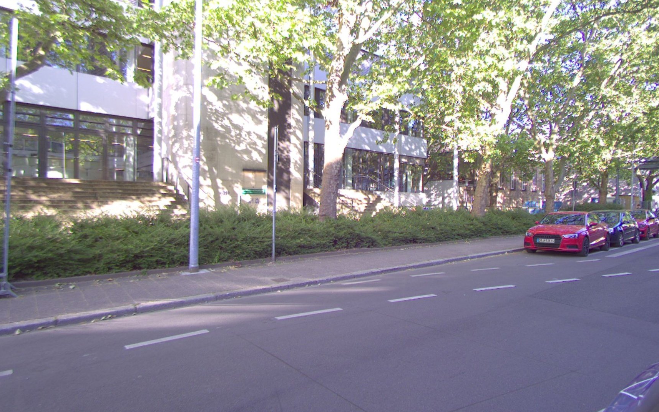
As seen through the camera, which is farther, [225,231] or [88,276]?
[225,231]

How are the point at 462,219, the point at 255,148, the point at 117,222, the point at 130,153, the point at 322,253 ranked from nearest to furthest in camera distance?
the point at 117,222 → the point at 322,253 → the point at 462,219 → the point at 255,148 → the point at 130,153

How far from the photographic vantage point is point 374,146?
3030 centimetres

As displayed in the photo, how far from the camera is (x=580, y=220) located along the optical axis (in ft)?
42.7

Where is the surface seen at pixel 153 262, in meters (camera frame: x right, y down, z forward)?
(-3.58, 1.11, 7.72)

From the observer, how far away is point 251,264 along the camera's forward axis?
8813 millimetres

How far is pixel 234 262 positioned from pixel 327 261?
7.45 feet

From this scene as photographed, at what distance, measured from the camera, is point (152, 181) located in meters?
15.9

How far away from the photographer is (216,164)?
55.1 feet

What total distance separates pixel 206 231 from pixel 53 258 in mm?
3189

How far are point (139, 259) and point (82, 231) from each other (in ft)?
4.57

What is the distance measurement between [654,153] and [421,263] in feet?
142

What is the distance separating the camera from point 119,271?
7280mm

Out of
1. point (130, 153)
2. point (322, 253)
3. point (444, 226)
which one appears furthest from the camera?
point (130, 153)

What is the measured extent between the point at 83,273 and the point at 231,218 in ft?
10.3

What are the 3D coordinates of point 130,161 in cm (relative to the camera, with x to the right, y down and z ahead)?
(-1042, -224, 1988)

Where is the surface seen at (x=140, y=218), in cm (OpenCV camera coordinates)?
(-451, 30, 906)

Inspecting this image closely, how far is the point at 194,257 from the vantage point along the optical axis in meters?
7.93

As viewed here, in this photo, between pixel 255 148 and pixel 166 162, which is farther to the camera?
pixel 255 148

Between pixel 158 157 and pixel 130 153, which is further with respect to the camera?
pixel 130 153

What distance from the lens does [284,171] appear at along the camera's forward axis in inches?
756

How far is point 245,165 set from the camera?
17.7 metres

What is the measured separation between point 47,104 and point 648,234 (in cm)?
2854
